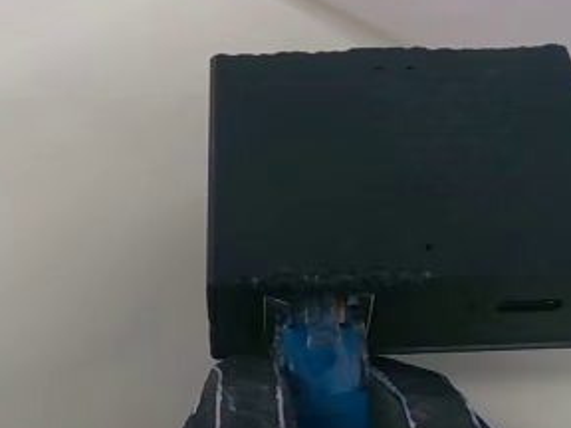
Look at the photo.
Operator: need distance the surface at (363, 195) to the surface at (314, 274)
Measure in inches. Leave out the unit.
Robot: 0.5
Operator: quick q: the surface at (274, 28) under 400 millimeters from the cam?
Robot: yep
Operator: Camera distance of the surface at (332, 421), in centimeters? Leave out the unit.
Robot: 8.5
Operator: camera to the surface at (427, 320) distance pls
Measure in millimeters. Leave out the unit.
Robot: 98
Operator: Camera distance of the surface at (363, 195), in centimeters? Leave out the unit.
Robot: 10.0
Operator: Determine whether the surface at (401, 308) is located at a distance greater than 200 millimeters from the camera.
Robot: nope
